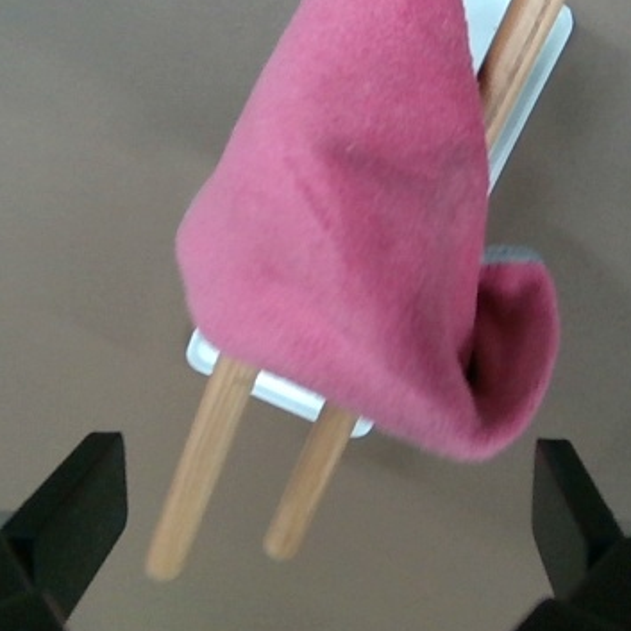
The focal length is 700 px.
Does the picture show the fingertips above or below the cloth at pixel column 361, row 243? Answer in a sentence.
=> In the picture, the fingertips are below the cloth at pixel column 361, row 243.
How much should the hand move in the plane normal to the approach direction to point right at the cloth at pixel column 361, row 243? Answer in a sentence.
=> The alignment correction needed for the cloth at pixel column 361, row 243 in the tool frame is 7 millimeters to the right and 53 millimeters up.
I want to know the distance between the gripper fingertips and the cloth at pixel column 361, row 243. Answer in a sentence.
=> The gap between the jaw tips and the cloth at pixel column 361, row 243 is about 57 millimeters.
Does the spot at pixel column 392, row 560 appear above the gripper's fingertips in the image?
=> No.
